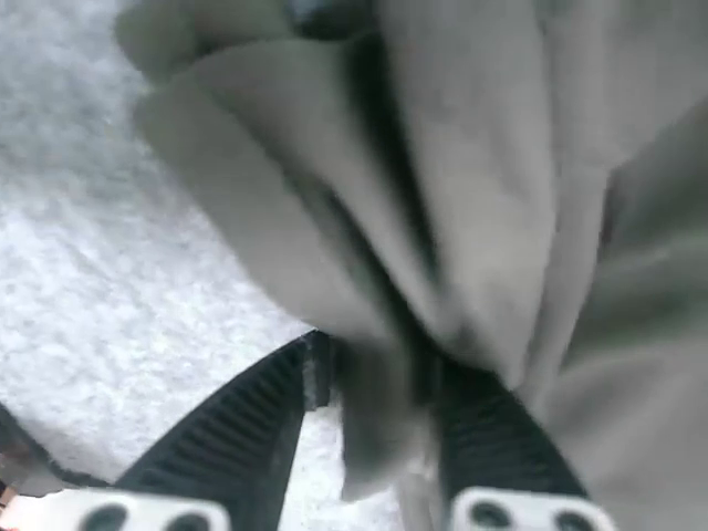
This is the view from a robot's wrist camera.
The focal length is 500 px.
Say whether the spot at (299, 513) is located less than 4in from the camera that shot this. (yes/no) No
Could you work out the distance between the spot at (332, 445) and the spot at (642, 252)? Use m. About 0.127m, straight-line.
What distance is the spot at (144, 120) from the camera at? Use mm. Roughly 106mm from the viewpoint.
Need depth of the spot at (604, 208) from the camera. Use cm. Roughly 11.2cm.
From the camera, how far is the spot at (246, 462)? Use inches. The depth is 3.5in.
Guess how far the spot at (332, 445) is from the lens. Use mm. The spot at (332, 445) sits about 191mm away.
